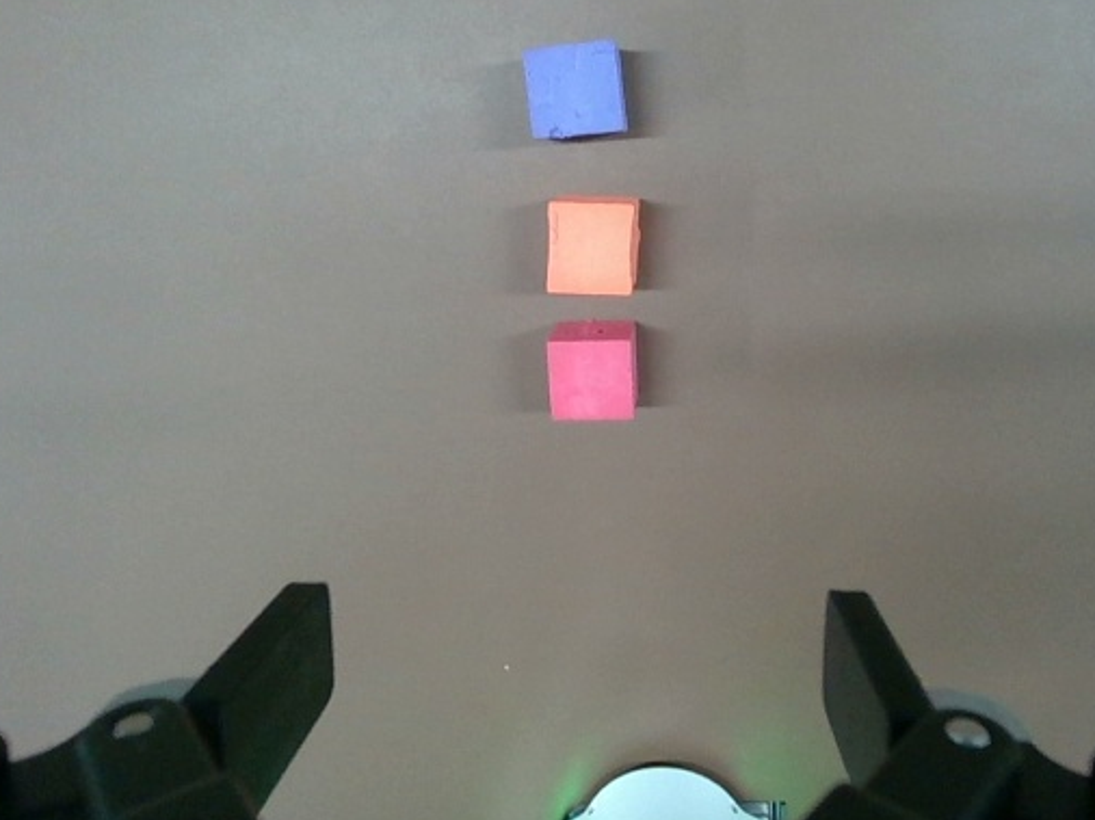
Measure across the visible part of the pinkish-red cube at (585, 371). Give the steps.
True span ≈ 6.3 cm
Endpoints: (548, 371), (637, 371)
Apparent span = 637 - 548 = 89 px
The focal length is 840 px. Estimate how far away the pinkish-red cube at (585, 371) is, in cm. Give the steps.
Depth = focal length * true span / apparent span = 840 * 6.3 / 89 = 59.5 cm
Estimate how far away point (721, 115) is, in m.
0.61
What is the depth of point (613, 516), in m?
0.69
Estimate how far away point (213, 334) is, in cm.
66.8
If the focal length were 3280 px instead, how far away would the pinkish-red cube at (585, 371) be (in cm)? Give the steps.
Depth = focal length * true span / apparent span = 3280 * 6.3 / 89 = 232.2 cm
